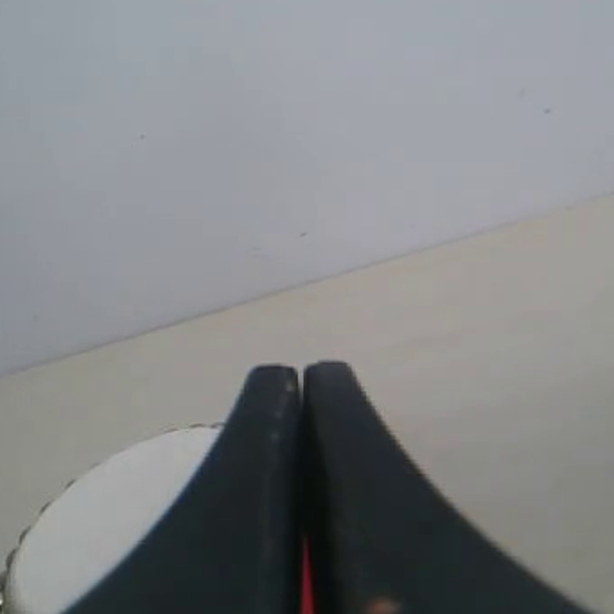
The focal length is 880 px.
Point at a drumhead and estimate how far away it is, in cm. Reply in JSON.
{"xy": [103, 528], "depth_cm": 32.8}
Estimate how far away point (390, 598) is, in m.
0.066
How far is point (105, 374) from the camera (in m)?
0.686
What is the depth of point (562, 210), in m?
0.681
